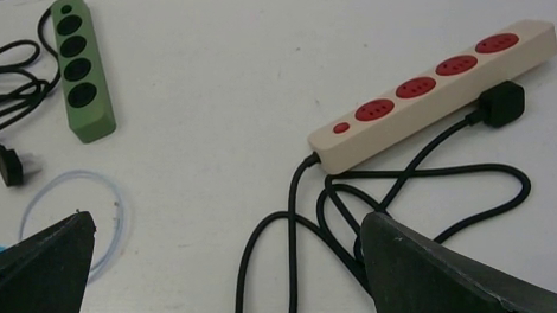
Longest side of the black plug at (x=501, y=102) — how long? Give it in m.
Approximately 0.054 m.
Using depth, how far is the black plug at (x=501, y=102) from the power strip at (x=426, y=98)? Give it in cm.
Approximately 6.9 cm.
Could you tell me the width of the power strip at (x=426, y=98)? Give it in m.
0.046 m, roughly.
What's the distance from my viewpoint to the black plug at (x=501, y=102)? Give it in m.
0.416 m from the camera.
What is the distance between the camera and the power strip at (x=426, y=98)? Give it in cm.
Roughly 41.5 cm from the viewpoint.
